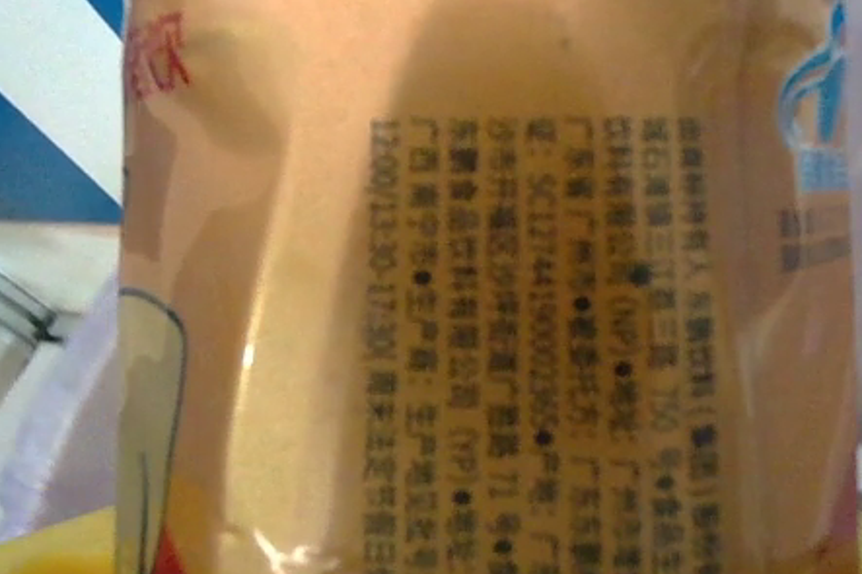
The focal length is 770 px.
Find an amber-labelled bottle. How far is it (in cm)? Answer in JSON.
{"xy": [483, 281], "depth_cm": 5.3}
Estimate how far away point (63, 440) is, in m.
0.180
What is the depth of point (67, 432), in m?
0.181
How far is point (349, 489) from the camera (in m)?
0.052
